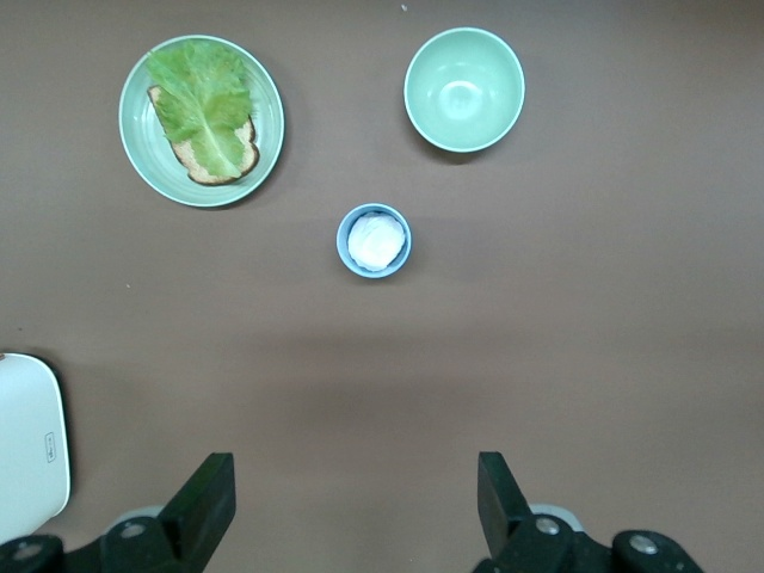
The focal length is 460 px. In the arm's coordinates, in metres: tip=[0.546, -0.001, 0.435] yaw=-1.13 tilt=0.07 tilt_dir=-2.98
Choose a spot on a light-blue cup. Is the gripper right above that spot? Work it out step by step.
Light-blue cup: at (373, 208)
Where the gripper would land: (384, 286)
Offset right in the picture: about -0.009 m
Offset up in the picture: about 0.098 m
Picture right, in the arm's axes = (cos(yaw), sin(yaw)) = (cos(-1.13), sin(-1.13)) = (0.427, -0.904)
Picture up, in the arm's axes = (-sin(yaw), cos(yaw)) = (0.904, 0.427)
Move = offset right * picture right + offset up * picture up = -0.009 * (0.427, -0.904) + 0.098 * (0.904, 0.427) = (0.085, 0.050) m
Target = tip + move = (0.546, -0.001) + (0.085, 0.050) = (0.631, 0.049) m
Length of the move = sqrt(0.085^2 + 0.050^2) = 0.099 m
Lined up (within 0.02 m)? 0.099 >= 0.02, so no
